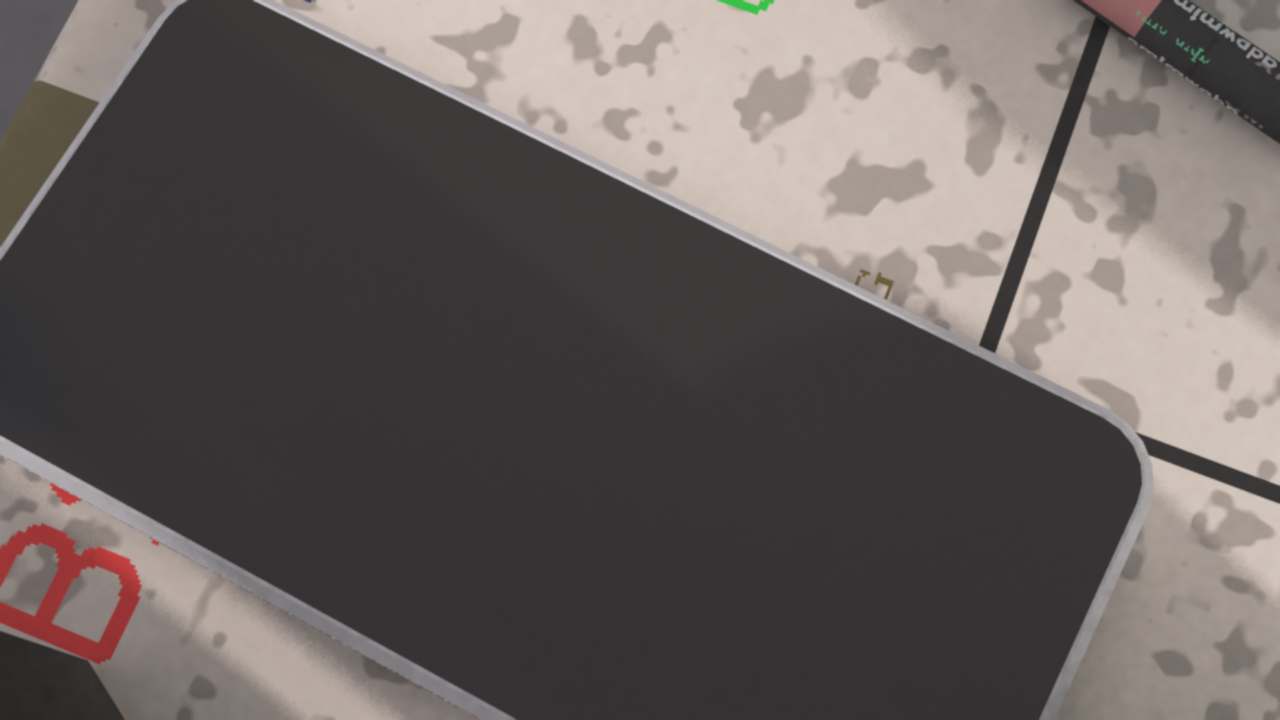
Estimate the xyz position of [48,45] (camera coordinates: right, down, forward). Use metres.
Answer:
(-0.446, -0.237, 1.229)

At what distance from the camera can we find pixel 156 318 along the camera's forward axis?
0.712 feet

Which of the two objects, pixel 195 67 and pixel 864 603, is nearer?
pixel 864 603

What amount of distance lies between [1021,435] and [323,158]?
10.1 centimetres

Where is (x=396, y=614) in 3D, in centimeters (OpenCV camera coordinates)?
(-3.1, 3.2, 20.5)

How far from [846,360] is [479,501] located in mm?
51

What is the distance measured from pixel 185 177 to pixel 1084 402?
0.409ft

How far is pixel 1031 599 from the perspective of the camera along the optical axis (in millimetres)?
205

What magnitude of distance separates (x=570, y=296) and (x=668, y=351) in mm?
15

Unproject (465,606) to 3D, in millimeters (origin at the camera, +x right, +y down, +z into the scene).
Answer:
(-22, 31, 206)

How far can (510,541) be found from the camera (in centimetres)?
20.8

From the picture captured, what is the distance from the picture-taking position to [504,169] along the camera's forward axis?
223mm

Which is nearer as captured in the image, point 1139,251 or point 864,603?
point 864,603

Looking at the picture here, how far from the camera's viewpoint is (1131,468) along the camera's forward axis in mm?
210

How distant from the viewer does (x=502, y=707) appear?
20.2cm

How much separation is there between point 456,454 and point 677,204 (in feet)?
0.149

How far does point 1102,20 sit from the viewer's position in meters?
0.235

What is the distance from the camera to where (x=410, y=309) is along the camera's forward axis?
0.217 metres

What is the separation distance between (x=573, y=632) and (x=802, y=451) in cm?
3.8

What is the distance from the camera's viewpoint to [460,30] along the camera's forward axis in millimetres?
238
